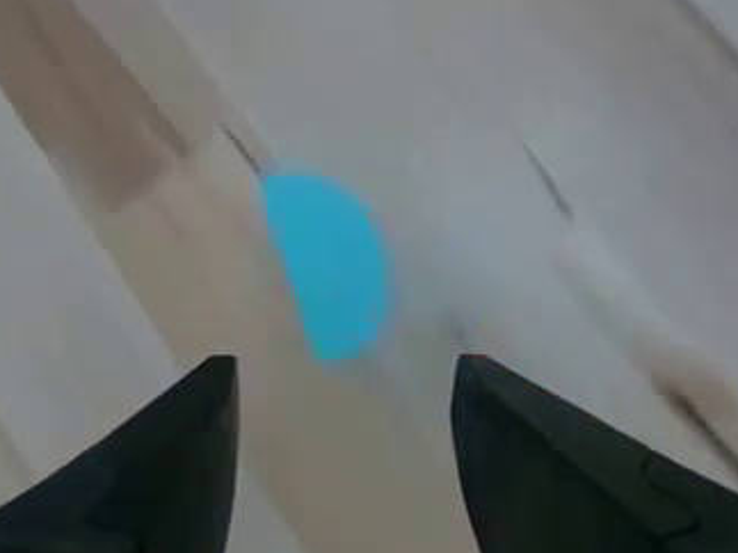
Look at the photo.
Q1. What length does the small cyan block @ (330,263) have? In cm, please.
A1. close to 4.0 centimeters

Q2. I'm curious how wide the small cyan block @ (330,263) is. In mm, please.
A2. Somewhere near 22 millimeters.

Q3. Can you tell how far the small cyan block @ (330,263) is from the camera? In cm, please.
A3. Its depth is about 16.2 centimeters.

